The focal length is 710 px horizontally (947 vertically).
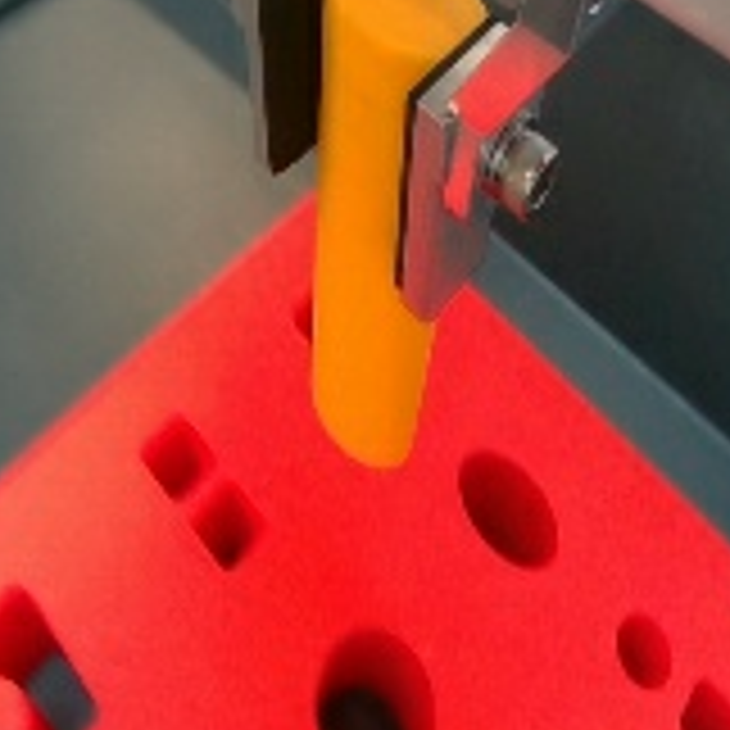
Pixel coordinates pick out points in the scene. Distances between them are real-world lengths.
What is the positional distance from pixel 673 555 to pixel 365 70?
0.183 metres

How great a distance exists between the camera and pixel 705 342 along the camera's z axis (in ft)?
1.052

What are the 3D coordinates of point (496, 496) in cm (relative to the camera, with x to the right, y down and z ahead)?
(4.8, 3.6, 26.5)

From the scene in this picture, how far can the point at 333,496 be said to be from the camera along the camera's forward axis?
0.237m

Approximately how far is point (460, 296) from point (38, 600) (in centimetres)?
17.0

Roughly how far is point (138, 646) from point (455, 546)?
4.03 inches

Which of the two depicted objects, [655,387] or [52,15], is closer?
[655,387]

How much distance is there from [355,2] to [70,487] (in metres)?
0.160

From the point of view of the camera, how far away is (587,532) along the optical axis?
0.804 ft

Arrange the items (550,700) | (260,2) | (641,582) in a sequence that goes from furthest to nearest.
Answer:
1. (641,582)
2. (550,700)
3. (260,2)

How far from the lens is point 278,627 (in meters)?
0.217

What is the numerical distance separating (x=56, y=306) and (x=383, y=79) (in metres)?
0.237

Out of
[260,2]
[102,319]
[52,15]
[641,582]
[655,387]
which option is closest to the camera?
[260,2]

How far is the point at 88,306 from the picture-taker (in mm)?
313

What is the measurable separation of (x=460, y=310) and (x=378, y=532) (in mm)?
79

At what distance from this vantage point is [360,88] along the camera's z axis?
4.94 inches

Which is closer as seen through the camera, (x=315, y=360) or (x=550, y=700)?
(x=315, y=360)

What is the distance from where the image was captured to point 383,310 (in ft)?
0.518

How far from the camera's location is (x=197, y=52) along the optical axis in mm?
390

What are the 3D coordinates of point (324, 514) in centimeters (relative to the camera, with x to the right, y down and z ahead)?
(-1.4, 3.7, 23.4)

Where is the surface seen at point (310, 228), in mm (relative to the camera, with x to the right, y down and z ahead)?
(-22, -41, 284)

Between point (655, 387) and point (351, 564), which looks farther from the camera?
point (655, 387)

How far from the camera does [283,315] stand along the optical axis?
0.265 m
